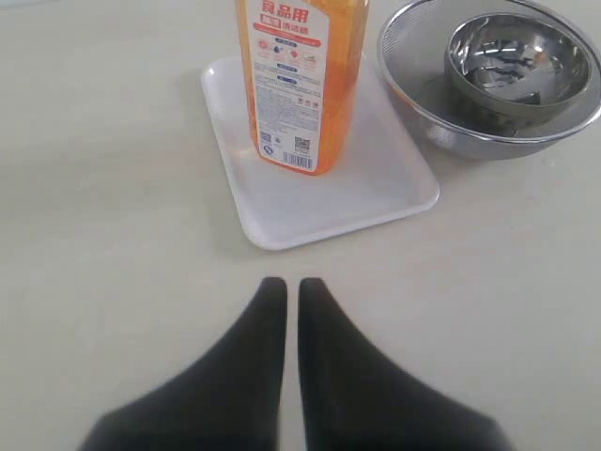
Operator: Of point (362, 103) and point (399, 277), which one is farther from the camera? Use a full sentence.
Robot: Of point (399, 277) and point (362, 103), the one with the larger depth is point (362, 103).
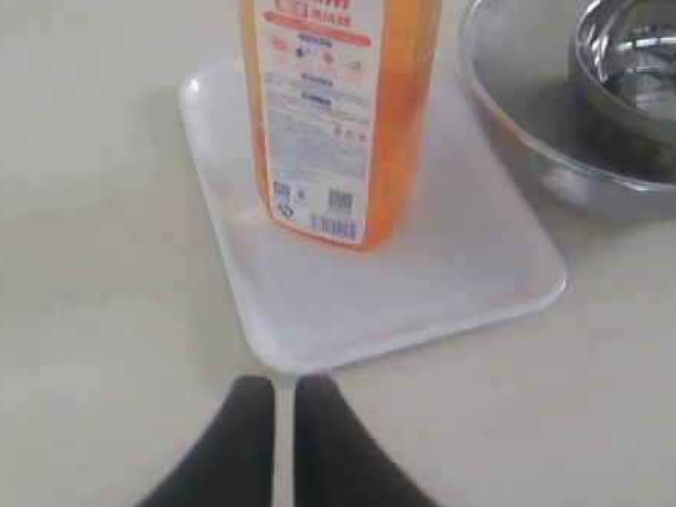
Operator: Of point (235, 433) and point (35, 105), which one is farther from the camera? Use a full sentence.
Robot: Of point (35, 105) and point (235, 433), the one with the larger depth is point (35, 105).
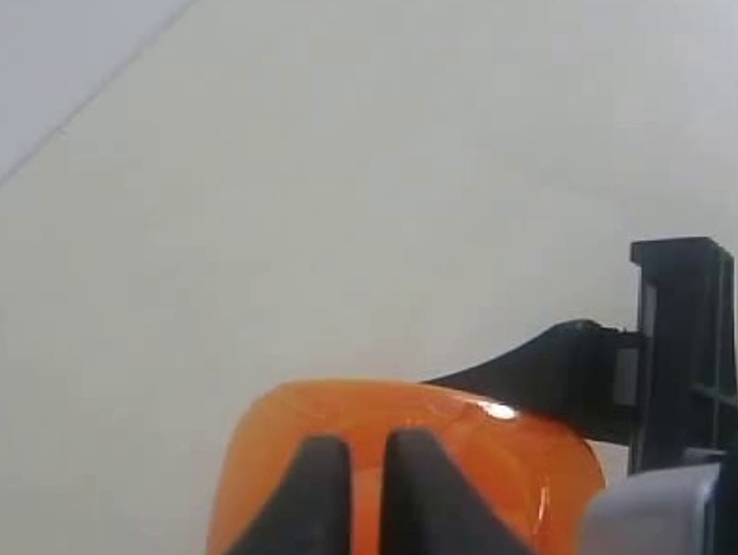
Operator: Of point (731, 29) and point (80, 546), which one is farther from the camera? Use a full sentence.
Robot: Of point (80, 546) and point (731, 29), the one with the larger depth is point (731, 29).
